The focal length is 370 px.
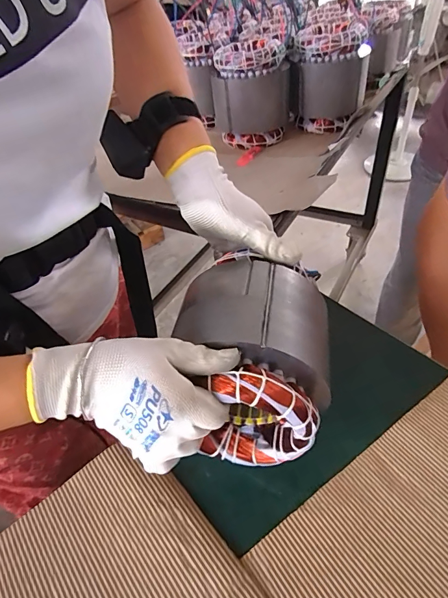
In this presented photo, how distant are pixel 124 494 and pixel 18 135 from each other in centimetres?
32.2

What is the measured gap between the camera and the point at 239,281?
0.36 meters

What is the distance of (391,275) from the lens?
41.20 inches

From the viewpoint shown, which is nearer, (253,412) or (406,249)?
(253,412)

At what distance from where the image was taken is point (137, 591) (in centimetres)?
31.4

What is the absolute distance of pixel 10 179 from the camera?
225 mm

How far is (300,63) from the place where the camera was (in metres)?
0.75

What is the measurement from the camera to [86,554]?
339 mm

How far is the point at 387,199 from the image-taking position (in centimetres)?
183.6

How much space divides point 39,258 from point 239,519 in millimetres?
296

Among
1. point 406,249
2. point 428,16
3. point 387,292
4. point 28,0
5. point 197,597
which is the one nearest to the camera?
point 28,0

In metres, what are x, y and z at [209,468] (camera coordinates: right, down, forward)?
(-0.015, 0.174, 0.381)

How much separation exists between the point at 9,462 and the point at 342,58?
0.88 metres

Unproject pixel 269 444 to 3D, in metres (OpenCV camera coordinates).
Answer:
(0.043, 0.138, 0.353)

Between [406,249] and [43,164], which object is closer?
[43,164]

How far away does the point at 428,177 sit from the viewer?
0.86 metres

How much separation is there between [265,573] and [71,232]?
1.100 feet

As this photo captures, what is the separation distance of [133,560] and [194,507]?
66mm

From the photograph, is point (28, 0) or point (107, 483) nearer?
point (28, 0)

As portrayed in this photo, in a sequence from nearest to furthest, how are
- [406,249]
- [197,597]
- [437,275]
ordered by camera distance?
1. [197,597]
2. [437,275]
3. [406,249]

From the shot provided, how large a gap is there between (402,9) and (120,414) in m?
1.22

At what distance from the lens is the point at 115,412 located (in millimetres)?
267

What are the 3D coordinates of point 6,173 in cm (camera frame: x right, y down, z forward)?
(-13.0, -7.5, 22.1)
